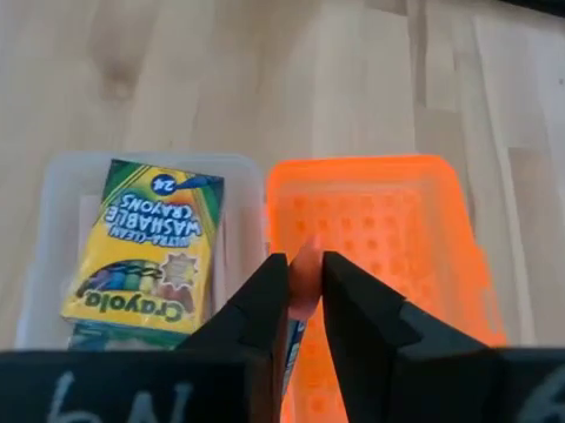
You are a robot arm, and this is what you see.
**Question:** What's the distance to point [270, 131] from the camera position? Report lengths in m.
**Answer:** 0.308 m

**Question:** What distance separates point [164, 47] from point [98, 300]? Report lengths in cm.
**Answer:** 21.7 cm

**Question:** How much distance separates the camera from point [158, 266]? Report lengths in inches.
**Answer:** 8.2 in

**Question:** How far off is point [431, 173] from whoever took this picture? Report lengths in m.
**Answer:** 0.315 m

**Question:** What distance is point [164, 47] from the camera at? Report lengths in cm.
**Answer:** 31.2 cm

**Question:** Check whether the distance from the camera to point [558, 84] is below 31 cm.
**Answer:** no

